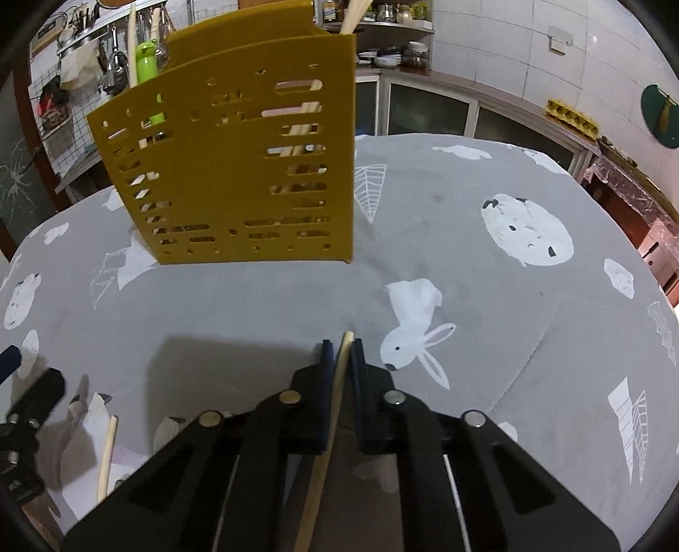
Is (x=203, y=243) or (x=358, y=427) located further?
(x=203, y=243)

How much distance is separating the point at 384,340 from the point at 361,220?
93 mm

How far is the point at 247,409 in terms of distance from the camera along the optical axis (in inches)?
4.19

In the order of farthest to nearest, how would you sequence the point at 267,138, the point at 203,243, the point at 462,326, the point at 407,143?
the point at 407,143, the point at 203,243, the point at 462,326, the point at 267,138

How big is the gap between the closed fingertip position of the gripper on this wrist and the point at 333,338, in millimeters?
8

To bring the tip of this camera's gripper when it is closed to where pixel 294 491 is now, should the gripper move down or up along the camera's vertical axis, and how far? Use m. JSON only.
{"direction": "down", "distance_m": 0.053}

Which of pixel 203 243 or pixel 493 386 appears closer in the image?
pixel 493 386

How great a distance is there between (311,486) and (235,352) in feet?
0.252

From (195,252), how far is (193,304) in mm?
38

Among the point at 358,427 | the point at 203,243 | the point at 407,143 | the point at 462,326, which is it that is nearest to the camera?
the point at 358,427

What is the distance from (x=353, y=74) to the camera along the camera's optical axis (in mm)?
83

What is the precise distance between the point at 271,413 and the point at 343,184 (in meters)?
0.107

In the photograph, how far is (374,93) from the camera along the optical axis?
3.679ft

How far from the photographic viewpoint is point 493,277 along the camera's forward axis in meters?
0.152

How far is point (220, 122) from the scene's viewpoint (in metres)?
0.095

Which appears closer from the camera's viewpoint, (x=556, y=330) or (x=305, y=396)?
(x=305, y=396)

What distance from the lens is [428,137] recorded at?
0.929 feet

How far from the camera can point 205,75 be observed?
0.246 ft

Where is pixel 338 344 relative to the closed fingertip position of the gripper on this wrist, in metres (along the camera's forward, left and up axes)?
(0.000, 0.002, 0.004)

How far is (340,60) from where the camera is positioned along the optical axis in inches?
3.06

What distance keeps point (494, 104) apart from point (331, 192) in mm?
1101

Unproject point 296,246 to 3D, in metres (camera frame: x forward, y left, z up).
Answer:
(0.157, 0.027, 0.020)

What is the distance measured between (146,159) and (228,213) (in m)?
0.061

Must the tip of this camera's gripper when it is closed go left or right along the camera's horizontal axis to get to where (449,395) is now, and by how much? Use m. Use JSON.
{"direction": "right", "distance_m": 0.051}

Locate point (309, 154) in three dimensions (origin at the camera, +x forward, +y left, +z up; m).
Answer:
(0.113, 0.015, 0.058)

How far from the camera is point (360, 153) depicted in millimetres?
247

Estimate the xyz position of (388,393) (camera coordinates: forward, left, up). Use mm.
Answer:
(79, -16, -38)
